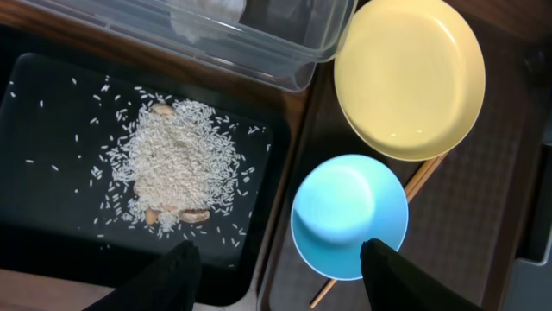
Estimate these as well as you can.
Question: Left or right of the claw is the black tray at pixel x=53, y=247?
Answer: left

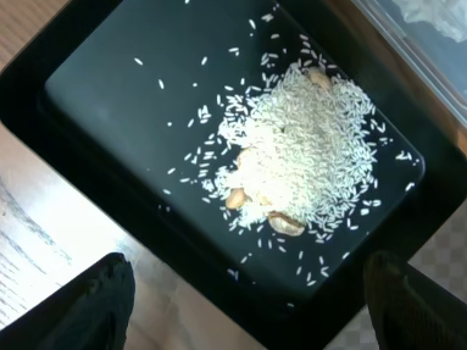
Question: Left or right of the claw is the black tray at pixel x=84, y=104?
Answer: left

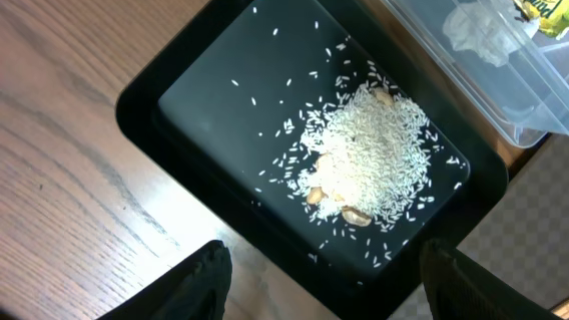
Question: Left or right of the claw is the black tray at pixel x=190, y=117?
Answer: left

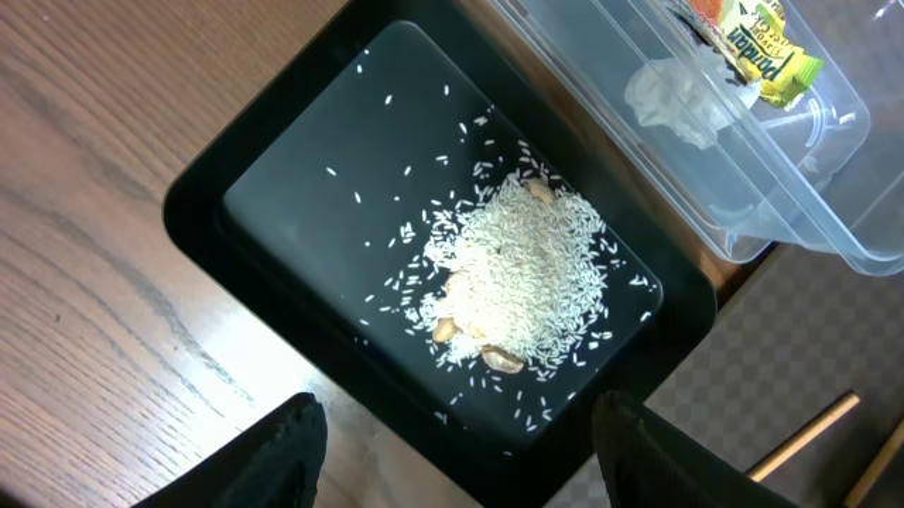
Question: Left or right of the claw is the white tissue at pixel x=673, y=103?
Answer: right

